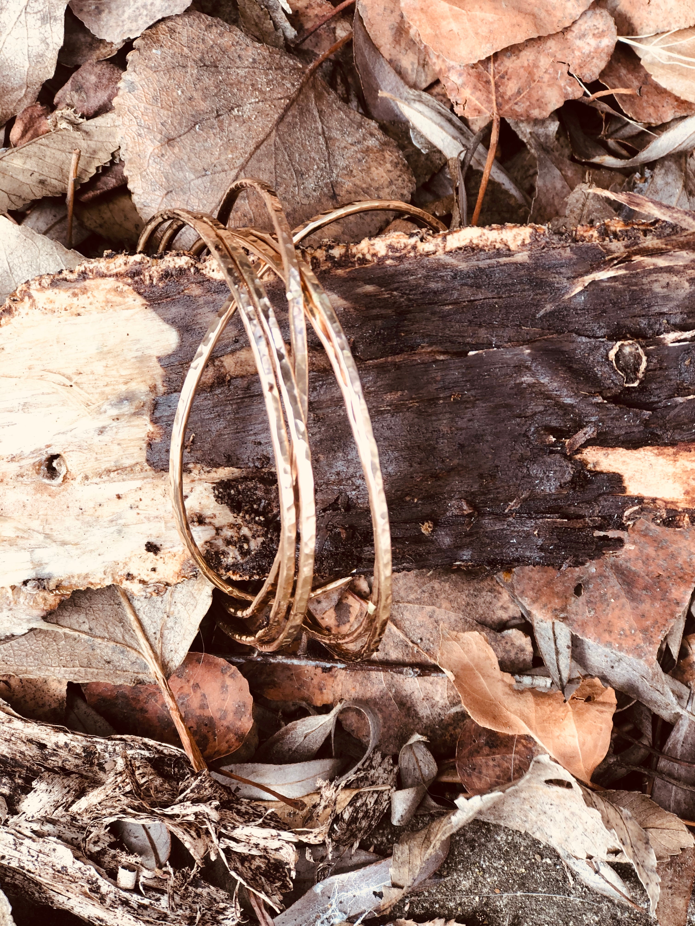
What's the 3D distance the reddish brown leaf at 532,70 to the thin gold bangle at 275,420?
A. 8.3 cm B. 4.6 cm
Answer: A.
Which is the far one, the reddish brown leaf at 532,70 or the thin gold bangle at 275,420?
A. the thin gold bangle B. the reddish brown leaf
Answer: B.
Determine the length of the thin twig at 163,686.
A. 7.3 cm B. 3.4 cm
Answer: B.
Estimate the actual length of the thin gold bangle at 275,420.
A. 2.6 cm B. 5.6 cm
Answer: B.
longest dimension the gold bangle bracelet at 294,406
A. 6.0 cm B. 12.4 cm
Answer: A.
